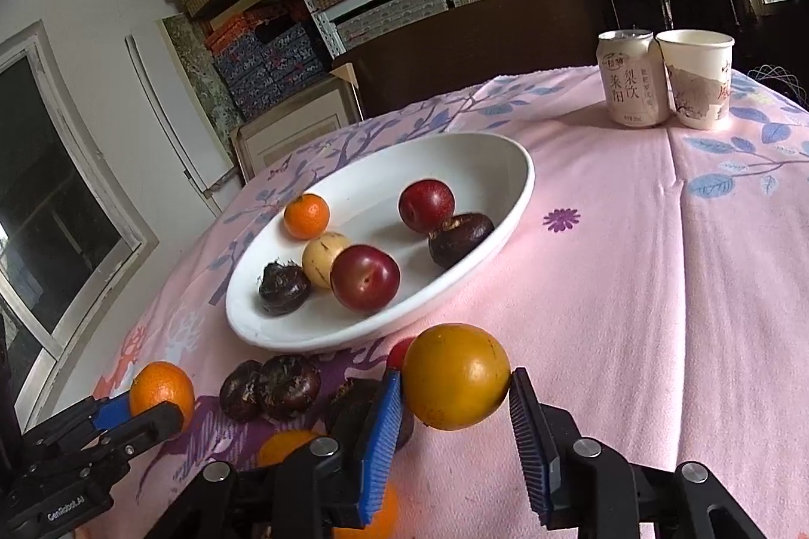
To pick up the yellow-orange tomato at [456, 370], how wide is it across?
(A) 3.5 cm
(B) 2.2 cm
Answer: A
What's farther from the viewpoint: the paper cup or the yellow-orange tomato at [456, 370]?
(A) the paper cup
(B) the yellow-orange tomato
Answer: A
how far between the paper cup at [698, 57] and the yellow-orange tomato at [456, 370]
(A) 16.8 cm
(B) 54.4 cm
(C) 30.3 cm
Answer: C
